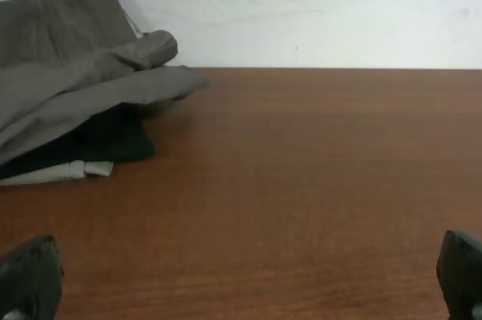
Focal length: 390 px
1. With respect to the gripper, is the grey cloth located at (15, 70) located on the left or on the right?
left
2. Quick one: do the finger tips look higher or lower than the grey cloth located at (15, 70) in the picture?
lower
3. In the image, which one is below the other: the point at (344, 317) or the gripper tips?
the point at (344, 317)
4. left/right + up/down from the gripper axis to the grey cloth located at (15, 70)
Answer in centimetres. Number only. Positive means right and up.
-23.9, -5.9
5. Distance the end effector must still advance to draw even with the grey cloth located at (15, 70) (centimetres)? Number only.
29.8
